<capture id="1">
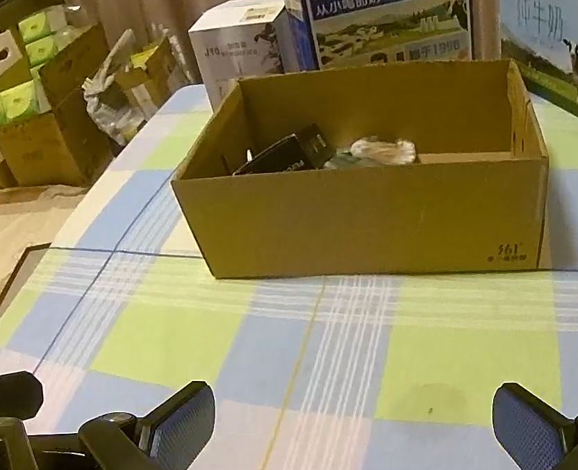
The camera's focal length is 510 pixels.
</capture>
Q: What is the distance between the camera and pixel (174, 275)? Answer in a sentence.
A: From where the picture was taken, pixel (174, 275) is about 22.7 in away.
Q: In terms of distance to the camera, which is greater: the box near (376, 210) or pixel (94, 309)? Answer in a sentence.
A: Measured from the camera, the farther of the box near (376, 210) and pixel (94, 309) is pixel (94, 309).
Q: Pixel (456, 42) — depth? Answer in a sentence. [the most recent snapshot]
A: Pixel (456, 42) appears at a camera distance of 24.8 in.
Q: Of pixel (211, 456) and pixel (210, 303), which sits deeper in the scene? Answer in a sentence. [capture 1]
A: Of the two, pixel (211, 456) and pixel (210, 303), the farther is pixel (210, 303).
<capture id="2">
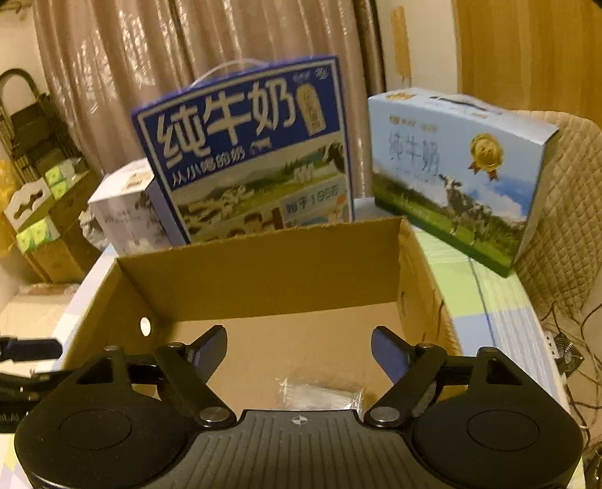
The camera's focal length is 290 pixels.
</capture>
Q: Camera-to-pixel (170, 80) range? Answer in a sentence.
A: Relative to the camera, pixel (170, 80) sits at a depth of 46.0 in.
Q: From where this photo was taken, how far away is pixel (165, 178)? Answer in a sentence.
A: Relative to the camera, pixel (165, 178) sits at a depth of 10.3 in.
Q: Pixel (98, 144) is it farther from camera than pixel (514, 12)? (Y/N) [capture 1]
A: Y
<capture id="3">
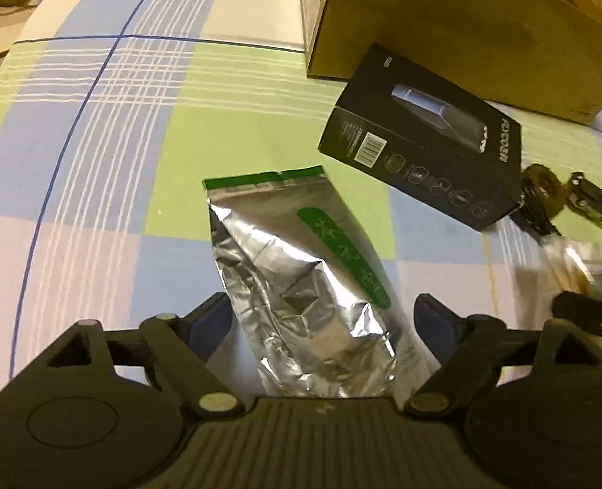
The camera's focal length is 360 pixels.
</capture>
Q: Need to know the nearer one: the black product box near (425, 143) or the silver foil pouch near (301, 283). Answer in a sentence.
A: Of the two, the black product box near (425, 143) and the silver foil pouch near (301, 283), the one nearest the camera is the silver foil pouch.
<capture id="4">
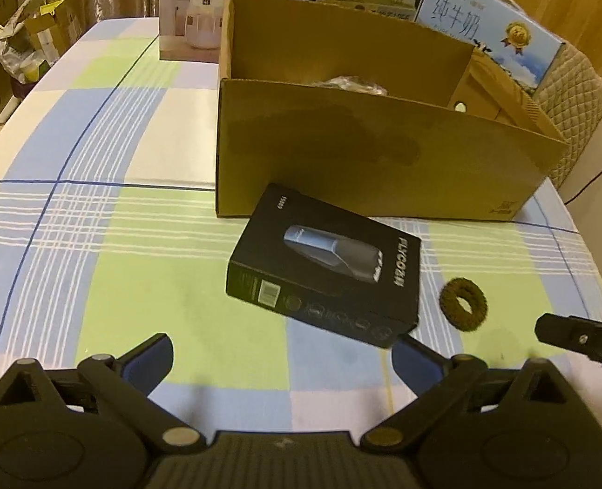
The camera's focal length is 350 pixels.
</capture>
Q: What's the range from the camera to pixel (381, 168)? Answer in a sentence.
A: The scene depth at pixel (381, 168) is 10.3 in.
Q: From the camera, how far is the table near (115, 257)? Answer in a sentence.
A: The camera's distance to the table near (115, 257) comes out to 9.5 in.
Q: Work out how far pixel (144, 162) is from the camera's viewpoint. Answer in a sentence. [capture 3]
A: The estimated depth of pixel (144, 162) from the camera is 8.1 in.
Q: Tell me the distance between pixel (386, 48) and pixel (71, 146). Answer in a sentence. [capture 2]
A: Going straight from pixel (386, 48) to pixel (71, 146) covers 74.4 in.
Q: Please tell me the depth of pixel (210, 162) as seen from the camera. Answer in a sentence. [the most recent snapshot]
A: The estimated depth of pixel (210, 162) from the camera is 12.6 in.
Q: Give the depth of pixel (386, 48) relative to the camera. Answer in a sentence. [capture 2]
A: As far as I can tell, pixel (386, 48) is 35.9 in from the camera.
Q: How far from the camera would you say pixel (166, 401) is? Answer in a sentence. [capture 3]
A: Measured from the camera, pixel (166, 401) is 2.4 in away.
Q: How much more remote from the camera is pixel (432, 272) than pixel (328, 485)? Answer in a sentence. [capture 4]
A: The depth of pixel (432, 272) exceeds that of pixel (328, 485) by 9.9 in.
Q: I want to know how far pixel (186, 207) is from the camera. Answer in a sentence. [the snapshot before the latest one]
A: In camera coordinates, pixel (186, 207) has a depth of 7.9 in.
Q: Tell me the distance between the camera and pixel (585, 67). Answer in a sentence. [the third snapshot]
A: In camera coordinates, pixel (585, 67) has a depth of 8.6 in.
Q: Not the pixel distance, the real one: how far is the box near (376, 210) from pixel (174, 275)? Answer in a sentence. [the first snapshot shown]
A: The distance from the box near (376, 210) to pixel (174, 275) is 9.9 in.
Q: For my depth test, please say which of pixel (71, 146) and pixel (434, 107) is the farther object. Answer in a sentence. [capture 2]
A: For pixel (71, 146) versus pixel (434, 107), the deeper object is pixel (71, 146).
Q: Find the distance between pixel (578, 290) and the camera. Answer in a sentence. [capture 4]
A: As far as I can tell, pixel (578, 290) is 13.0 in from the camera.
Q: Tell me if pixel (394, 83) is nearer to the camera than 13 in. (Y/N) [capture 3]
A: Y
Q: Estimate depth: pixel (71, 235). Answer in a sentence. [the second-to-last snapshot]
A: The image puts pixel (71, 235) at a depth of 7.1 in.
